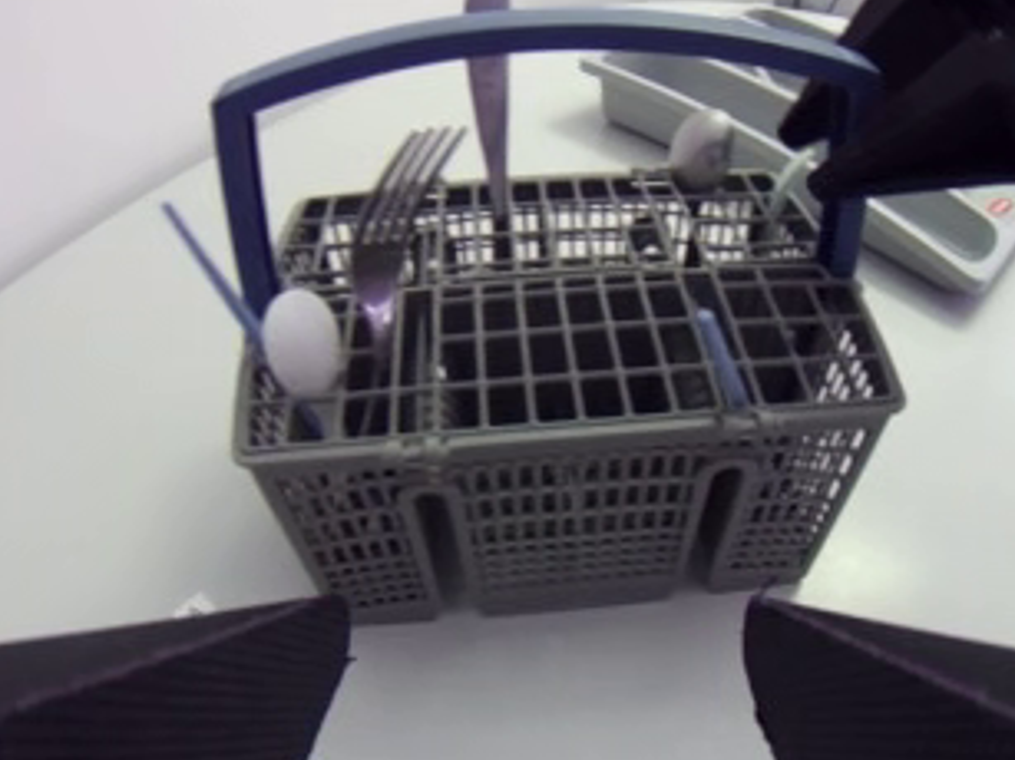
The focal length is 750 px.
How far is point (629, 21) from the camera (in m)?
0.187
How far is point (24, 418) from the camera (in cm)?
37.9
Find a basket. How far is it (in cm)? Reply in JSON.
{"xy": [540, 470], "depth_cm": 23.3}
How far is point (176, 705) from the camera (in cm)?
6.1
